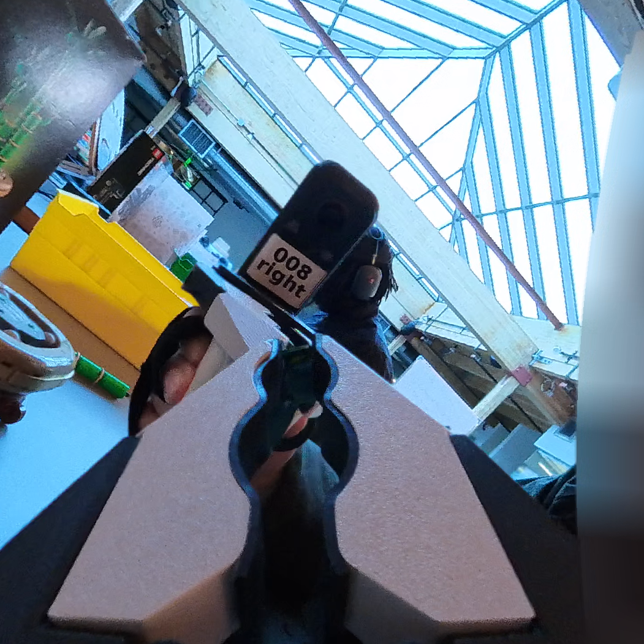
Query: Depth of the short green stalk segment seen at column 102, row 374 from the viewer? Round it. Reply in plain English.
Result: The distance between the lens and the short green stalk segment seen at column 102, row 374 is 46cm.
Query: Depth of the spot at column 29, row 100 from the viewer? Round it. Reply in plain English.
Result: The distance between the lens and the spot at column 29, row 100 is 46cm.
Query: Depth of the spot at column 185, row 548 from the viewer? Round it. Reply in plain English.
Result: The distance between the lens and the spot at column 185, row 548 is 7cm.
Query: Depth of the spot at column 480, row 524 from the viewer? Round it. Reply in plain English.
Result: The distance between the lens and the spot at column 480, row 524 is 7cm.
Query: Depth of the spot at column 184, row 401 from the viewer? Round it. Reply in plain English.
Result: The distance between the lens and the spot at column 184, row 401 is 10cm.
Query: Depth of the spot at column 359, row 577 from the viewer? Round it. Reply in plain English.
Result: The distance between the lens and the spot at column 359, row 577 is 6cm.
